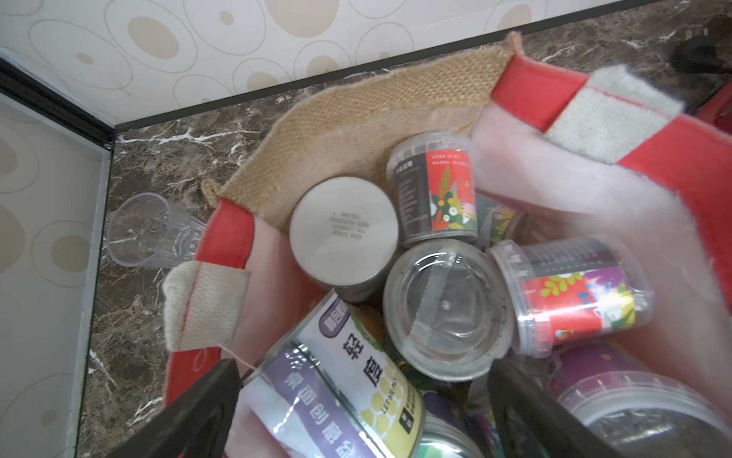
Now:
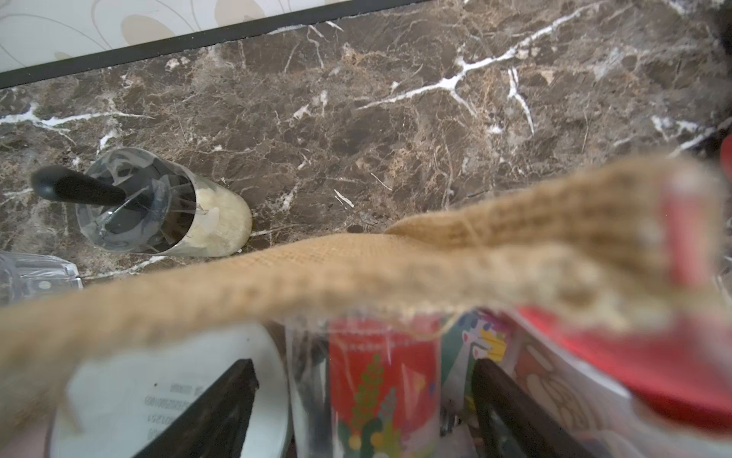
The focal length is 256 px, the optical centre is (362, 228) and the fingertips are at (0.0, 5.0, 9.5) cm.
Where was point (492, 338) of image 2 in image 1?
[505, 210]
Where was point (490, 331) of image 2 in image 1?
[504, 208]
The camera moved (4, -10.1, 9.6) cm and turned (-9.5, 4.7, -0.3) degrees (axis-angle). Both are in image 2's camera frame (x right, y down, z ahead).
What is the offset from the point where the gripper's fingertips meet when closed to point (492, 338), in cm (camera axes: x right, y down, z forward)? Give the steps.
Match in image 1: (505, 210)
Lens distortion: small
Corrected for the turn = (505, 210) rotated by (9.5, -4.7, 0.3) degrees = (482, 169)
Shift in y = 169 − 338 = -169 px
Pixels from centre = 169 − 228 = -59 px
Depth = (focal length × move down − pixels from centre × move ahead) ÷ shift = (256 × (-10.1) − (-59) × 9.6) ÷ (-169) = (-2585.6 − (-566.4)) ÷ (-169) = -2019.2 ÷ (-169) = 11.9 cm
Right of the camera ≈ 6.0 cm
Down from the camera ≈ 4.8 cm
Offset = (right, down, depth) − fingertips = (6.0, 4.8, 11.9) − (0.0, 5.0, 9.5) = (6.0, -0.2, 2.4) cm
Between the fingers? no
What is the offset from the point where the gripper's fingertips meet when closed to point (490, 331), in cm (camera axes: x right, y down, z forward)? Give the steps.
Match in image 1: (504, 208)
Lens distortion: small
Corrected for the turn = (504, 208) rotated by (9.5, -4.7, 0.3) degrees = (481, 167)
Shift in y = 167 − 331 = -164 px
Pixels from centre = 167 − 228 = -61 px
Depth = (focal length × move down − pixels from centre × move ahead) ÷ shift = (256 × (-10.1) − (-61) × 9.6) ÷ (-164) = (-2585.6 − (-585.6)) ÷ (-164) = -2000 ÷ (-164) = 12.2 cm
Right of the camera ≈ 6.1 cm
Down from the camera ≈ 4.6 cm
Offset = (right, down, depth) − fingertips = (6.1, 4.6, 12.2) − (0.0, 5.0, 9.5) = (6.1, -0.4, 2.7) cm
Between the fingers? no
